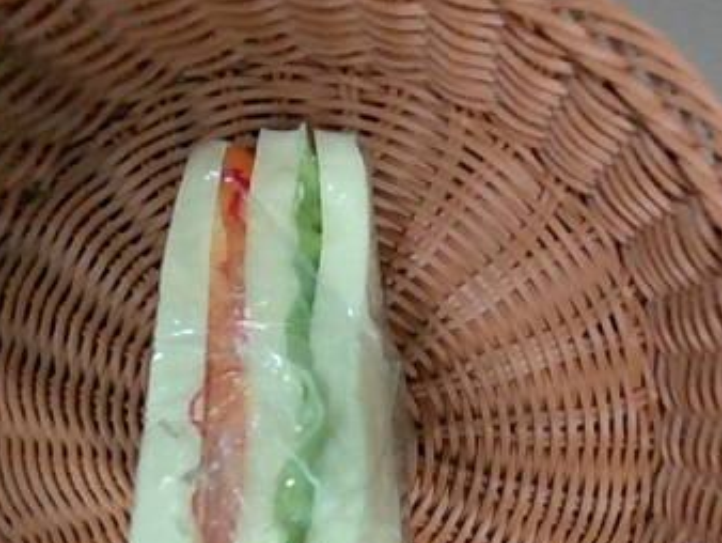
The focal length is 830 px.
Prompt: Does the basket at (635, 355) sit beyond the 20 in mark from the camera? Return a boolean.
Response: false

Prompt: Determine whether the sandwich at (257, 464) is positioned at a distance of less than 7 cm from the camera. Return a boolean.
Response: false

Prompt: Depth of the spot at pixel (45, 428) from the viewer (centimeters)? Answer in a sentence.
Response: From the viewpoint of this photo, the spot at pixel (45, 428) is 27 cm away.

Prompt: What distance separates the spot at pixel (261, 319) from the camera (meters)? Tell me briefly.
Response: The spot at pixel (261, 319) sits 0.19 m from the camera.

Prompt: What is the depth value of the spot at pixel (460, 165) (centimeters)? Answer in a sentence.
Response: The spot at pixel (460, 165) appears at a camera distance of 24 cm.

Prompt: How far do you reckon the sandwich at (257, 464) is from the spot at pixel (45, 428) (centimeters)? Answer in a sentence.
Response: A string stretched from the sandwich at (257, 464) to the spot at pixel (45, 428) would measure 12 cm.

